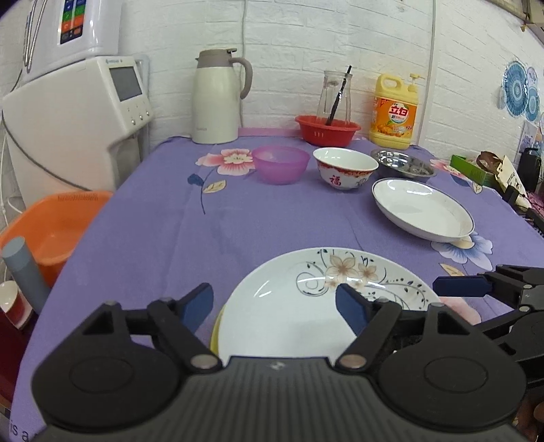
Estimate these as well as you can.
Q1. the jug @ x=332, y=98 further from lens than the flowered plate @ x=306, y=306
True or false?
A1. true

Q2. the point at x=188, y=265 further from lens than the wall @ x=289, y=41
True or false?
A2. false

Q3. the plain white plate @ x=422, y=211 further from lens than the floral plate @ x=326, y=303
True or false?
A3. true

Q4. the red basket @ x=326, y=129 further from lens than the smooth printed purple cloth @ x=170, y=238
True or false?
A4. true

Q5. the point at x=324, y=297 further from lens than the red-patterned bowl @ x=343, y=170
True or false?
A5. false

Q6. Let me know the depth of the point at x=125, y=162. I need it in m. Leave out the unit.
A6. 0.614

